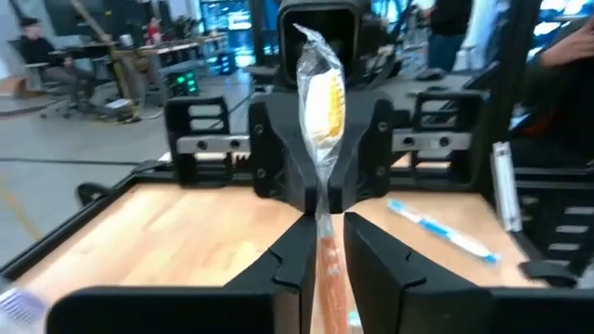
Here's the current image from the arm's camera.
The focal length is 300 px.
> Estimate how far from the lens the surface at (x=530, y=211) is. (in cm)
57.1 cm.
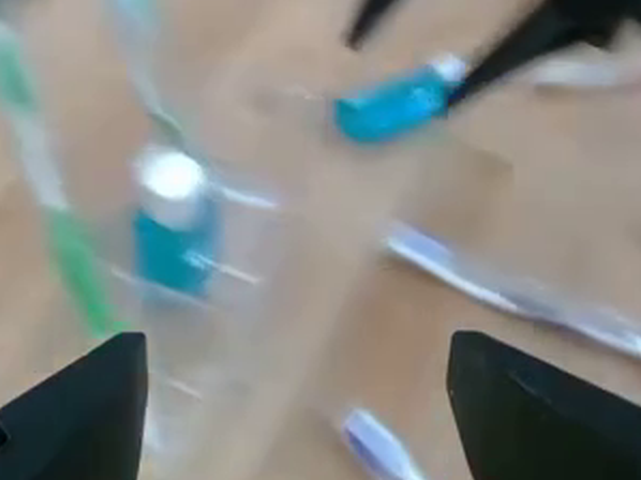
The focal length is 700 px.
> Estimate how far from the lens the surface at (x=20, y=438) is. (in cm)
6.7 cm.
